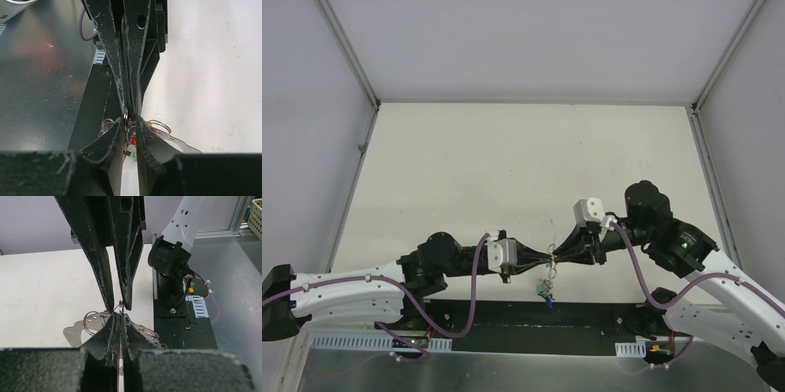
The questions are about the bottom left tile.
Q1. Hey, which is nearer the camera, the spot at x=192, y=215 or the spot at x=120, y=222?
A1. the spot at x=120, y=222

Q2. Hey, which is nearer the camera, the spot at x=251, y=262 or the spot at x=2, y=272?
A2. the spot at x=251, y=262

Q3. Distance of the spot at x=149, y=284 from the lens? (in cm)
A3. about 55.1 cm

Q4. What's the distance from my viewpoint to the spot at x=224, y=257? (in cm)
A4. about 60.0 cm

Q5. What is the distance between the camera and the spot at x=138, y=277? (in cm)
A5. about 58.1 cm

Q6. How far are the spot at x=251, y=262 and the spot at x=120, y=222 from each other? (in cm)
A6. about 59.2 cm

